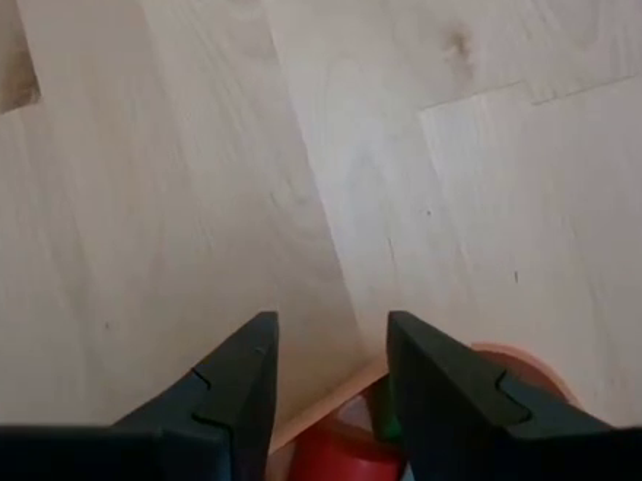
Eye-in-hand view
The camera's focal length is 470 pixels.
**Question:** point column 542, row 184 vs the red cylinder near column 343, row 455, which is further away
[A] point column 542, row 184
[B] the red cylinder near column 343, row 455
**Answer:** [A] point column 542, row 184

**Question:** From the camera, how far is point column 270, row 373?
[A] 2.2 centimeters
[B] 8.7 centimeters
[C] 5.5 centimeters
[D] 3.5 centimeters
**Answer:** [B] 8.7 centimeters

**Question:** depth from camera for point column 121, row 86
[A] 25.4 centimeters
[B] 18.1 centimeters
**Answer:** [B] 18.1 centimeters

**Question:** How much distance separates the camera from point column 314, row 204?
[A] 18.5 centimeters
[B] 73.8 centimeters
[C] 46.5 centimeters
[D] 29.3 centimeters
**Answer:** [A] 18.5 centimeters

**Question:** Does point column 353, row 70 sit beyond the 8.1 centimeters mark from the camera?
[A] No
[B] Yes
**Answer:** [B] Yes

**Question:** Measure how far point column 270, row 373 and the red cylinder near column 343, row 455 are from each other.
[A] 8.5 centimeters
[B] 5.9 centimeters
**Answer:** [A] 8.5 centimeters

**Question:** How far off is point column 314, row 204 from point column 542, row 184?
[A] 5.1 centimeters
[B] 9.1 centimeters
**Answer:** [B] 9.1 centimeters

